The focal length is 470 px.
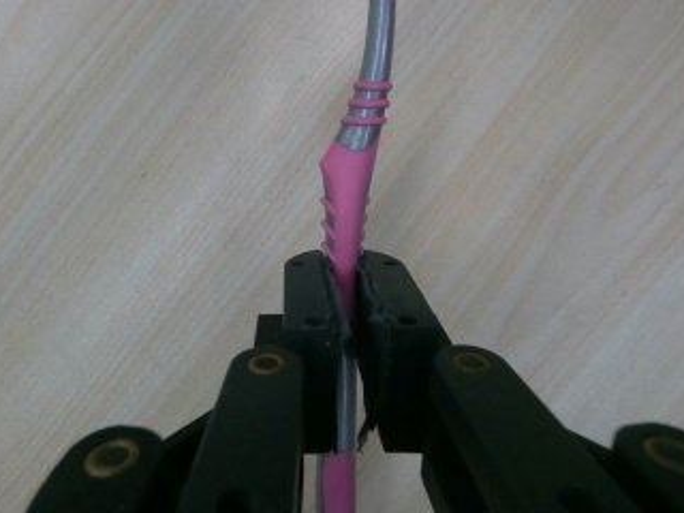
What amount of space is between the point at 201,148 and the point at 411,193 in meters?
0.066

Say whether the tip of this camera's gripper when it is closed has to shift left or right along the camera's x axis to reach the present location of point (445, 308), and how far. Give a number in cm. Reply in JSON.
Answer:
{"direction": "right", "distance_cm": 3.0}

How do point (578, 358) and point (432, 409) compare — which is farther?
point (578, 358)

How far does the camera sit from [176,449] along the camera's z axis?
6.1 centimetres

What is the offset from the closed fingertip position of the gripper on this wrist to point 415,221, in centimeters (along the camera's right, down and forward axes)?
(2.2, -1.8, 2.8)

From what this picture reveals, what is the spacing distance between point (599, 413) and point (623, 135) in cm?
8.3

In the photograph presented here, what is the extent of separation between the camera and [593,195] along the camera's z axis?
0.472 feet

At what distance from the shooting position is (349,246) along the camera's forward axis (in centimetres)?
9.3

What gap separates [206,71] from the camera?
0.468 feet

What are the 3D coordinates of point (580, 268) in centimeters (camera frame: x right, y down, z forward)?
(7.0, 0.4, 14.3)

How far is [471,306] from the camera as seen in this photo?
0.463 ft

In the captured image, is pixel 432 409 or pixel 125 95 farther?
pixel 125 95

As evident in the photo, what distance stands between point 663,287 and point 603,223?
0.083 feet

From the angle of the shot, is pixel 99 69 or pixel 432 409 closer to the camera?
pixel 432 409

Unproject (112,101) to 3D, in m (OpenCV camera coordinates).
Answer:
(-0.073, -0.049, 0.141)

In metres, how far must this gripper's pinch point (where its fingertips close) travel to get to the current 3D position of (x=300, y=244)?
0.032

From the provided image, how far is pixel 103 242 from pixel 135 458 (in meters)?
0.102

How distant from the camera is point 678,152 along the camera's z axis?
146 mm

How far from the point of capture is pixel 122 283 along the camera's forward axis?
0.138 meters

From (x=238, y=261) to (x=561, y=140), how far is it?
10.4 cm

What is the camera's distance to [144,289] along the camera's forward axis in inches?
5.44

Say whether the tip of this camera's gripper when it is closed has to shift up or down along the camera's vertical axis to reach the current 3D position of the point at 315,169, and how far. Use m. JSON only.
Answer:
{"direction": "up", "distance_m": 0.034}

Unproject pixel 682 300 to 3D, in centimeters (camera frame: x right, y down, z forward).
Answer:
(9.9, 1.3, 14.3)

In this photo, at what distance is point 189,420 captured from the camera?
137 mm

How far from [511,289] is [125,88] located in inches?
5.30
